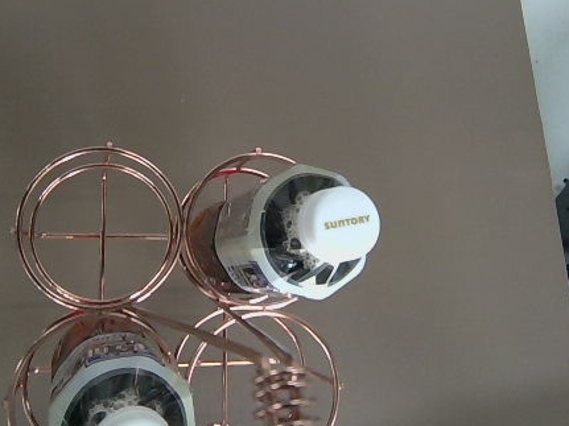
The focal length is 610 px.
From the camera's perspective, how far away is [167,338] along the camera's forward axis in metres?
0.487

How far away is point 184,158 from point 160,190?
0.033 meters

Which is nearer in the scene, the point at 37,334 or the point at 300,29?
the point at 37,334

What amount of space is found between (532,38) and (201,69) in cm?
42.0

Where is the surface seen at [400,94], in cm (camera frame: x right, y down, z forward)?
(10.5, -10.8, 55.9)

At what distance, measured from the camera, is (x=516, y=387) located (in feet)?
1.833

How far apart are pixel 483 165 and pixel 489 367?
17.8cm

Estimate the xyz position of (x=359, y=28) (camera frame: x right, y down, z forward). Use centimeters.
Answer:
(6.8, -16.8, 55.6)

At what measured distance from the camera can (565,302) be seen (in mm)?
578

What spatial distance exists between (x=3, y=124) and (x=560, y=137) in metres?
0.587

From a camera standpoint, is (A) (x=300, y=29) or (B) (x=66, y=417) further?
(A) (x=300, y=29)

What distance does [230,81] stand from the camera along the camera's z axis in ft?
1.708

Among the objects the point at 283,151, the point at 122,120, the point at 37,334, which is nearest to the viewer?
the point at 37,334

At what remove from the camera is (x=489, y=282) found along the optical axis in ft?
1.843

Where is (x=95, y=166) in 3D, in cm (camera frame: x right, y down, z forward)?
(-15.1, -3.7, 48.3)

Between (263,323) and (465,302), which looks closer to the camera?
(263,323)

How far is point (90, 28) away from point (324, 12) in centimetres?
20.6

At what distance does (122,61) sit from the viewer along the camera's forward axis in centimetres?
49.9

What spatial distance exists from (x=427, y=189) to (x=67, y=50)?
13.03 inches

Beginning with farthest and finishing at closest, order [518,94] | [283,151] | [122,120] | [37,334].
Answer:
[518,94] > [283,151] > [122,120] > [37,334]

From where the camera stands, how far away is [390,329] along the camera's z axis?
21.07 inches

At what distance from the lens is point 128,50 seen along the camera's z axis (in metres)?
0.501

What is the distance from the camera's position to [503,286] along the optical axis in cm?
56.5
